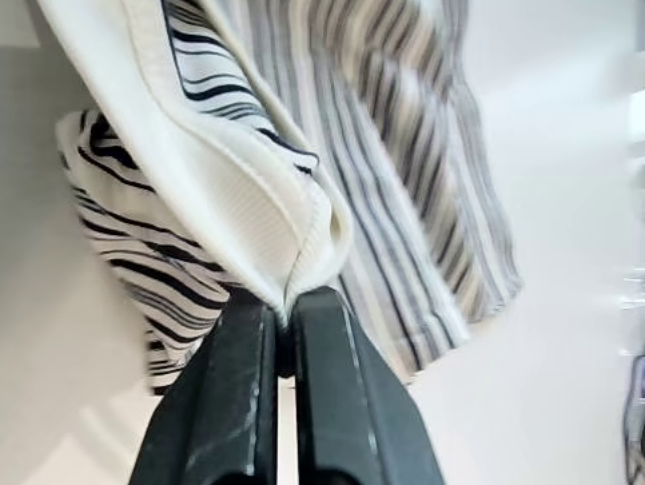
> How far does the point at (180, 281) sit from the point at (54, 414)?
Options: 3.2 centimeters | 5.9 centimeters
5.9 centimeters
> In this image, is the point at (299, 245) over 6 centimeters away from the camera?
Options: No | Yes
Yes
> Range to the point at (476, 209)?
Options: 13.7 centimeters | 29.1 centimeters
29.1 centimeters
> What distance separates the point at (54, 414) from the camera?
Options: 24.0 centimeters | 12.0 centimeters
12.0 centimeters
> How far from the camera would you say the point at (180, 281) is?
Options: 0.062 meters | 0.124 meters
0.124 meters
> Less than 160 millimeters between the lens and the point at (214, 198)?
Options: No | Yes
Yes
